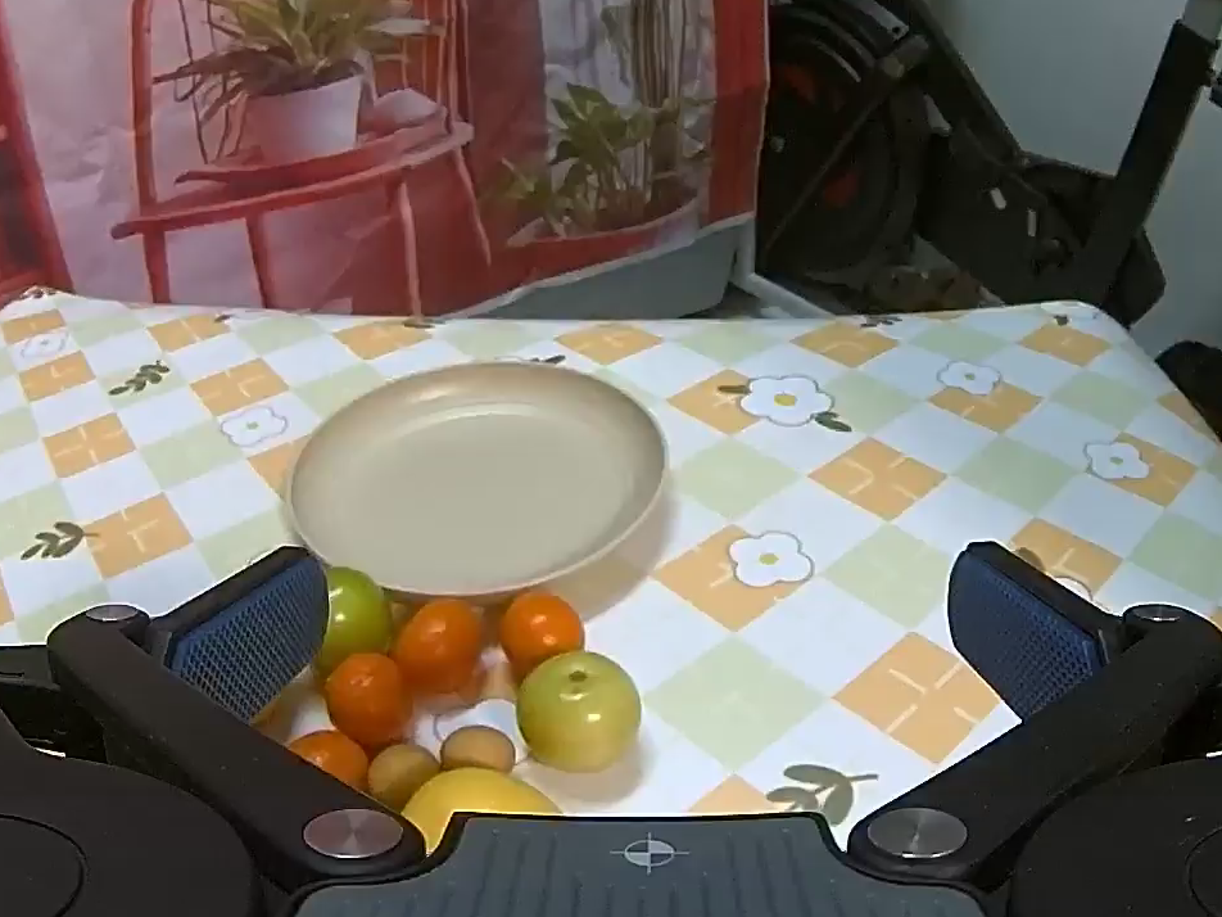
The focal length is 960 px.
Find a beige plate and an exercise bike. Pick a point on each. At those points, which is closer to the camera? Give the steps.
Beige plate: at (478, 482), depth: about 50.5 cm
Exercise bike: at (899, 192), depth: about 144.0 cm
Compare the depths: 50.5 < 144.0
Closer to the camera: beige plate
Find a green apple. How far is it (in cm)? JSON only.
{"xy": [578, 701], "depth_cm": 33.6}
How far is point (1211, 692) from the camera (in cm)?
7.4
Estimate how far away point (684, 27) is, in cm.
132.5
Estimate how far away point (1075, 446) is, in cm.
51.9
